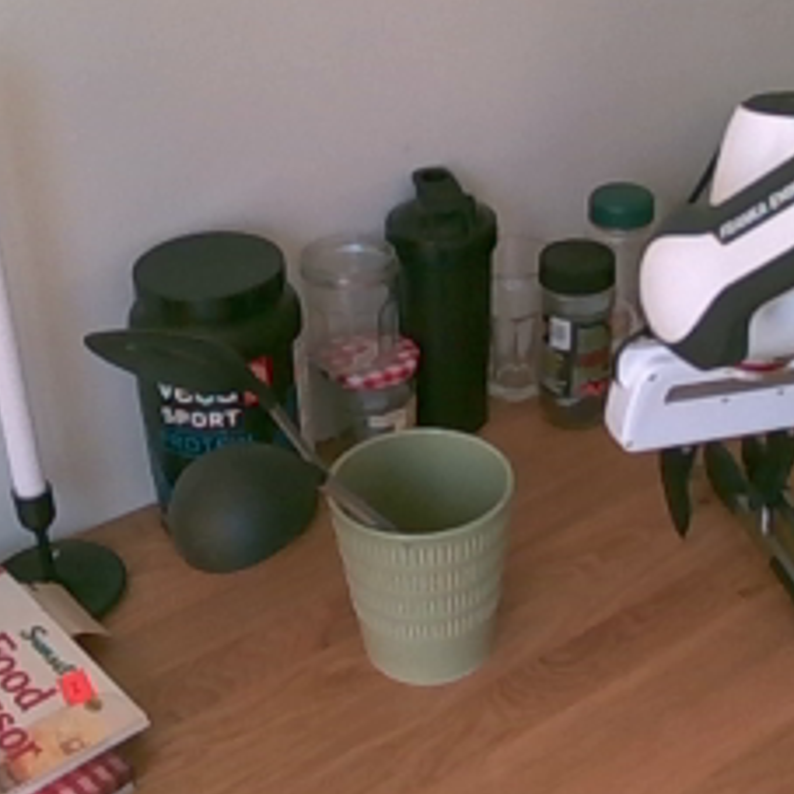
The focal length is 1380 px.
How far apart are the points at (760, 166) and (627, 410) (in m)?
0.196
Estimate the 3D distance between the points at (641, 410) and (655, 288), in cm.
16.8
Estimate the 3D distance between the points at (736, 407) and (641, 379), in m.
0.084
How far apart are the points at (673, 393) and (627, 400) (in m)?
0.033
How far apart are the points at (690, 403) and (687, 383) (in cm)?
1.7
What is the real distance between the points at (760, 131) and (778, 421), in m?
0.239
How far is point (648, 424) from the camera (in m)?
0.972
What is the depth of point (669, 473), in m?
1.018
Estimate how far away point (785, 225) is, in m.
0.713
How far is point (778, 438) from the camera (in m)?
1.036
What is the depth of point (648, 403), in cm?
96.1
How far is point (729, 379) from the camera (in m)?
0.974
